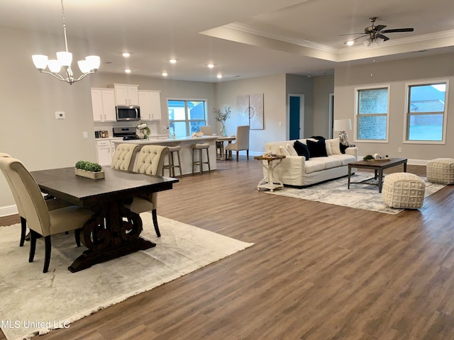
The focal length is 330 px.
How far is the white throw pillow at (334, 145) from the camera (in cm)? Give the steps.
Endpoints: (333, 138), (335, 154)
Real span ≈ 34.1 cm
Span in the image = √((335 - 333)² + (154 - 138)²) = 16 px
Distance from the camera = focal length · real span / span in the image = 330 · 34.1 / 16 = 703.3 cm
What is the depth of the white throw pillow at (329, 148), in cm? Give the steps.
Endpoints: (327, 139), (329, 155)
Real span ≈ 34.5 cm
Span in the image = √((329 - 327)² + (155 - 139)²) = 16 px
Distance from the camera = focal length · real span / span in the image = 330 · 34.5 / 16 = 711.6 cm
